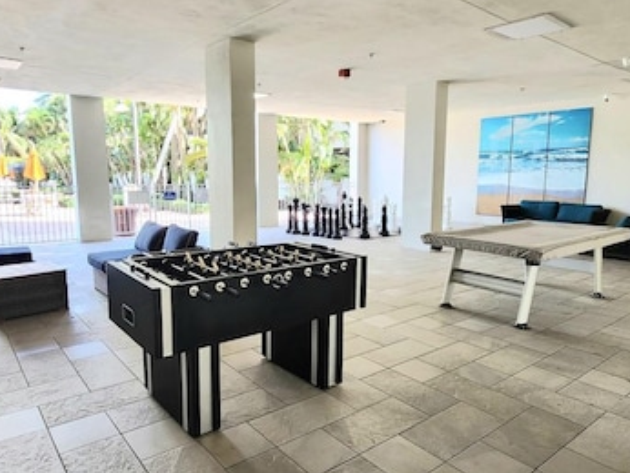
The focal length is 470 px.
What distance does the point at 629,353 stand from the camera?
396 centimetres

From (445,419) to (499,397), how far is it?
0.52m

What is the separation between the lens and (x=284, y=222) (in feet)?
42.0

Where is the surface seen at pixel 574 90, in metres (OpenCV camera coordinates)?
(4.62, -2.62, 8.78)

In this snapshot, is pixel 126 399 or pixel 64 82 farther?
pixel 64 82

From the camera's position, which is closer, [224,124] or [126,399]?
[126,399]

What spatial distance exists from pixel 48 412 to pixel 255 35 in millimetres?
4019

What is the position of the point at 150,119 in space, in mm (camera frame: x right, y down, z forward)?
(-6073, -4268, 17112)

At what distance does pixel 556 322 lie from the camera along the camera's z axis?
4.72m

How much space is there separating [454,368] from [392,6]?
10.2 ft

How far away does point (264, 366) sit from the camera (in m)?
3.60

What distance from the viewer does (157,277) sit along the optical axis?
2639 millimetres

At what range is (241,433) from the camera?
265cm

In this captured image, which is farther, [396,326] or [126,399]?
[396,326]

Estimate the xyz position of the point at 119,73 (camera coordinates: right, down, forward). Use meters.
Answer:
(-2.92, -2.40, 6.92)

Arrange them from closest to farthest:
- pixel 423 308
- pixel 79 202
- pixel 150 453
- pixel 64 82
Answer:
pixel 150 453
pixel 423 308
pixel 64 82
pixel 79 202

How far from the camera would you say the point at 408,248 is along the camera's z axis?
8653 millimetres

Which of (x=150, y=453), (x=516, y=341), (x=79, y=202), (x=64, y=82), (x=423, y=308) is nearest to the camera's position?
(x=150, y=453)

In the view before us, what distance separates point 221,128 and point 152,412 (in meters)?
3.45

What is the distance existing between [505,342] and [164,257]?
2934 millimetres

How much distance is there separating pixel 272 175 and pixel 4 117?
1241 cm

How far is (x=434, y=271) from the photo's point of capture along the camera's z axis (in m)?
6.90

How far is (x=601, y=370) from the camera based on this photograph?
363 cm
